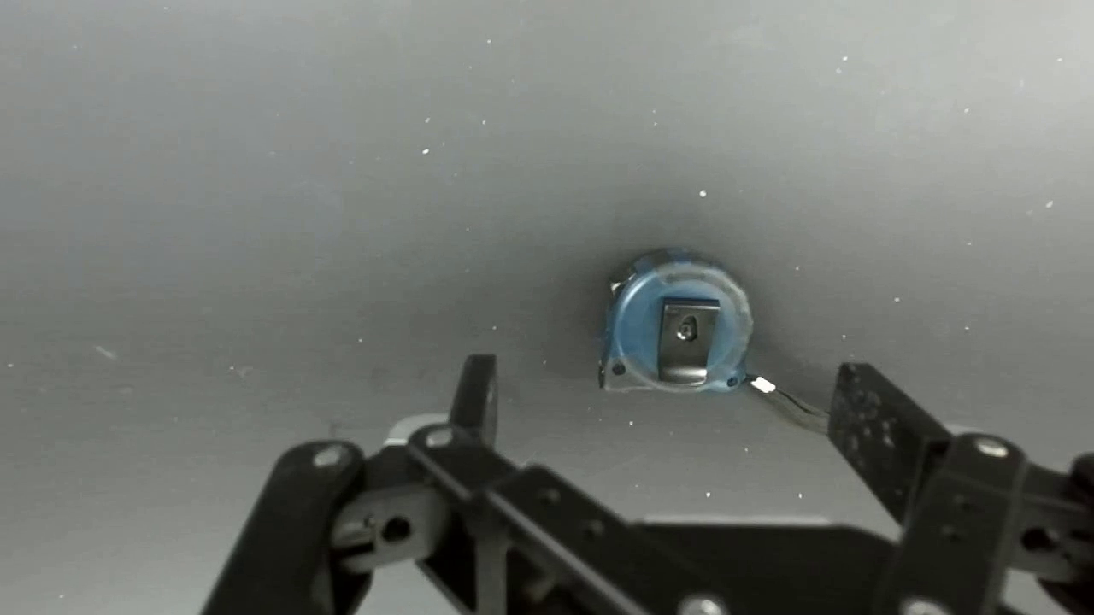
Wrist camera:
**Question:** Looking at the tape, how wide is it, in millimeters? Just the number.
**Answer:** 59

